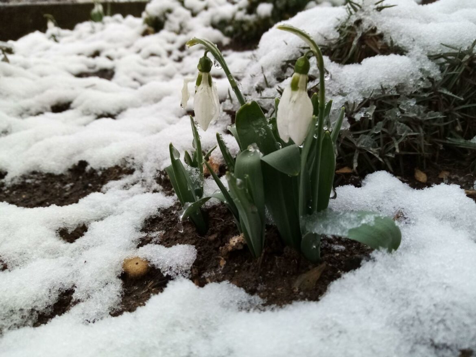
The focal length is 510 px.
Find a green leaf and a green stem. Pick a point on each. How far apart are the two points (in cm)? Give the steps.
Green leaf: pixel (356, 227), depth ≈ 21.0 cm
Green stem: pixel (321, 102), depth ≈ 20.1 cm
Offset in the image plane ≈ 5.3 cm
Depth offset = 21.0 − 20.1 = 0.9 cm
Total distance = √(offset in the image plane² + depth offset²) = √(5.3² + 0.9²) = 5.4 cm
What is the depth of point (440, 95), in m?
0.310
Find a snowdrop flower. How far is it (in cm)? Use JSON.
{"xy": [295, 105], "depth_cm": 18.9}
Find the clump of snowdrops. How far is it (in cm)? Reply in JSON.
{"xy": [274, 164], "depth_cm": 20.8}
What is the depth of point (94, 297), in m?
0.251
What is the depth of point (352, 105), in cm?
30.9
